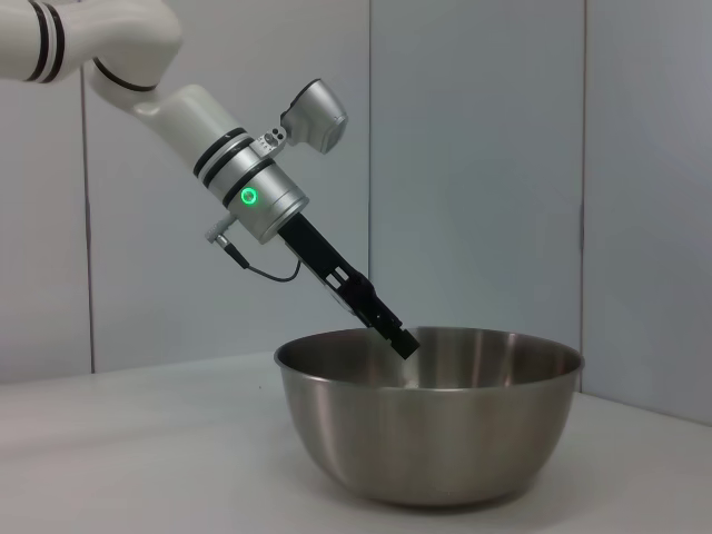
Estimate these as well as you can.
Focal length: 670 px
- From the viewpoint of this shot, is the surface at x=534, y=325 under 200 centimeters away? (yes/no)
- Yes.
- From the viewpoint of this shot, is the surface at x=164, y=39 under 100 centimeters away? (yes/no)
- Yes.
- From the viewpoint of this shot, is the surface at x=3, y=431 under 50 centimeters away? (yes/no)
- No.
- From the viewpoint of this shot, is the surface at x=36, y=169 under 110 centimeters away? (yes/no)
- Yes.
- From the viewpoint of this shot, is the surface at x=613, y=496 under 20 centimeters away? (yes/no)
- No.
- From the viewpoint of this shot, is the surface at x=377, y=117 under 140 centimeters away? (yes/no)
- Yes.
